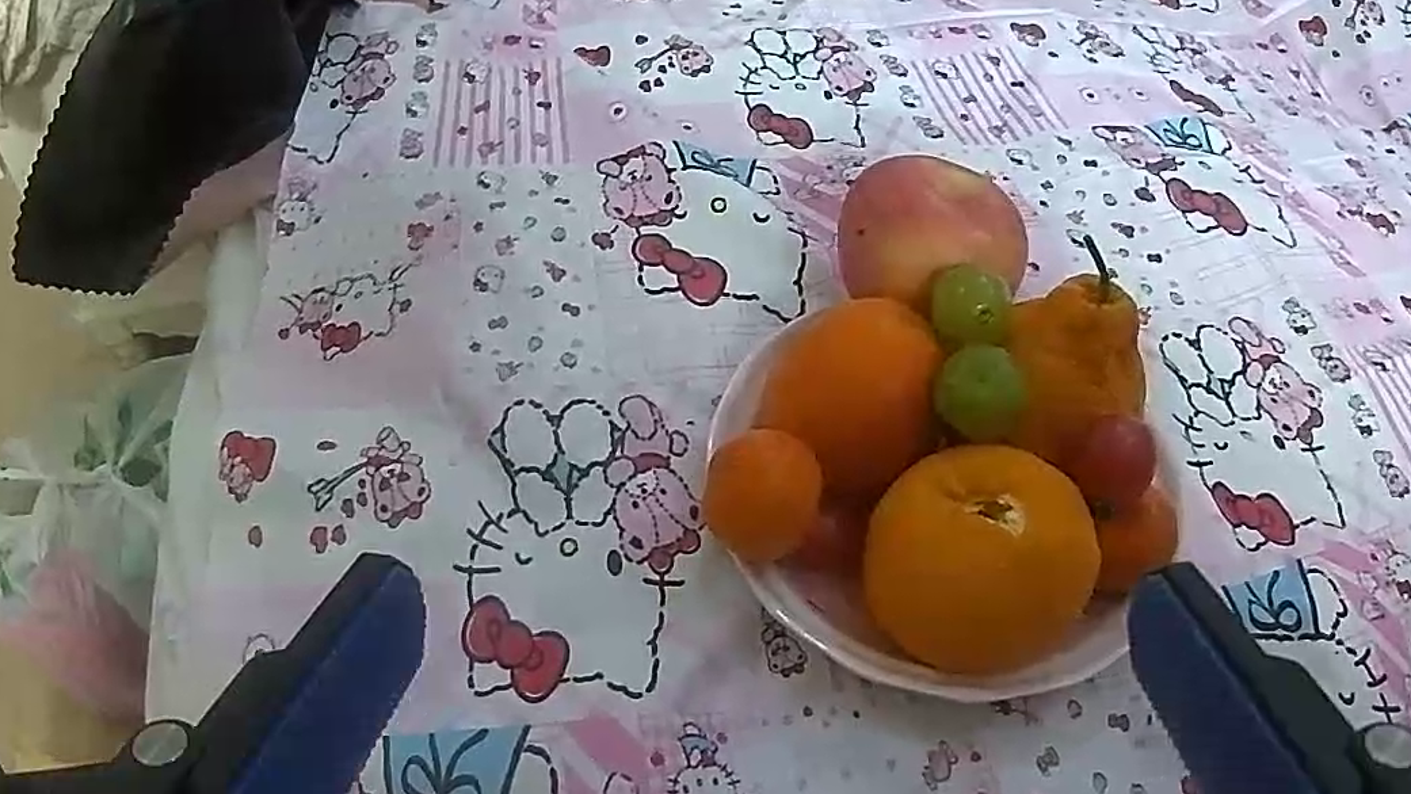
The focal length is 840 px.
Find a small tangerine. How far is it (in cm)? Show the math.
Location: (763, 495)
Edges: (762, 428), (762, 562)
Size in pixels = 562 - 428 = 134 px
Real size: about 4.5 cm
Depth = focal length * real size / size in pixels = 840 * 4.5 / 134 = 28.2 cm
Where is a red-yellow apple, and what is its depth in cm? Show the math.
Location: (933, 233)
Edges: (838, 214), (1028, 259)
Size in pixels = sqrt((1028 - 838)^2 + (259 - 214)^2) = 195 px
Real size: about 8.1 cm
Depth = focal length * real size / size in pixels = 840 * 8.1 / 195 = 34.9 cm
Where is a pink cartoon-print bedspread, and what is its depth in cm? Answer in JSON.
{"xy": [1244, 109], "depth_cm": 58.0}
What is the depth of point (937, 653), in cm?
25.5
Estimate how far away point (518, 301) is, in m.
0.388
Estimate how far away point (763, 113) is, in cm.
53.0
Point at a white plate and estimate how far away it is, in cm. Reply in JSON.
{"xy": [912, 671], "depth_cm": 26.1}
